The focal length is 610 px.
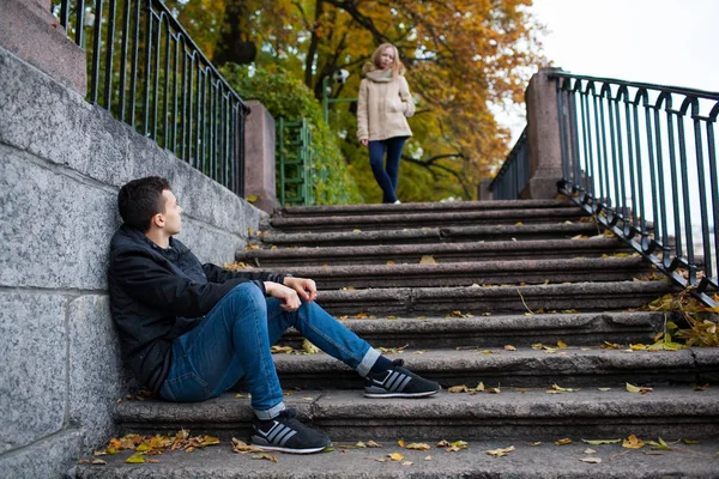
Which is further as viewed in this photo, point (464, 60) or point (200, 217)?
point (464, 60)

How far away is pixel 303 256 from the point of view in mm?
4832

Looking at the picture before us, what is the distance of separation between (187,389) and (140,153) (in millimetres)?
1225

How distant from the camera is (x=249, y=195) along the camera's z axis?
6129 mm

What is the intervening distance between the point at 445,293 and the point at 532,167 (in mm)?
3316

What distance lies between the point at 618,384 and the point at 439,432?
3.11 feet

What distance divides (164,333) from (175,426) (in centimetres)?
41

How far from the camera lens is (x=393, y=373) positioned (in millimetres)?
2809

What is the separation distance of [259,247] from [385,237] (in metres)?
1.08

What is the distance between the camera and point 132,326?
265 centimetres

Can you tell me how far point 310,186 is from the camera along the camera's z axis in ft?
26.9

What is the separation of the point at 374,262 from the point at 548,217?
5.78ft

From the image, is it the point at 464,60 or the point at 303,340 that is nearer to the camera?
the point at 303,340

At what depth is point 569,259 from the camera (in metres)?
4.27

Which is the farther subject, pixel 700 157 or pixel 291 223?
pixel 291 223

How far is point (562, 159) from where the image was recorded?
6.18 meters

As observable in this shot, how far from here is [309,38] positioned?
15.5 metres

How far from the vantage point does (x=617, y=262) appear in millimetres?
4098

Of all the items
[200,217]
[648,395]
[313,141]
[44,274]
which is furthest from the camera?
[313,141]

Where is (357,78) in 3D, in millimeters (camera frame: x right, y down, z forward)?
(-47, -4176, 15891)

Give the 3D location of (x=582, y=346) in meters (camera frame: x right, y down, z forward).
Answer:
(1.21, 0.58, 3.33)

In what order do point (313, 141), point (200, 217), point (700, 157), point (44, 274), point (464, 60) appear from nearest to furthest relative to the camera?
1. point (44, 274)
2. point (700, 157)
3. point (200, 217)
4. point (313, 141)
5. point (464, 60)

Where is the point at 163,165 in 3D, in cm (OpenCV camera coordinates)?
(-109, -41, 341)
